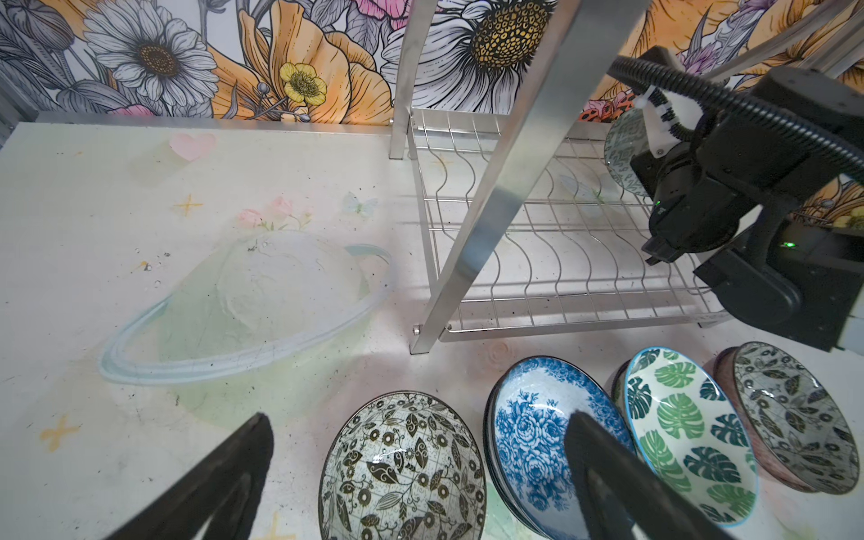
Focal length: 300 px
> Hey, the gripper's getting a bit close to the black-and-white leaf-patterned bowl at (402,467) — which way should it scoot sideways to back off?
Right.
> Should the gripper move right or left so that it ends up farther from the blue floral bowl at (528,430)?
Left.
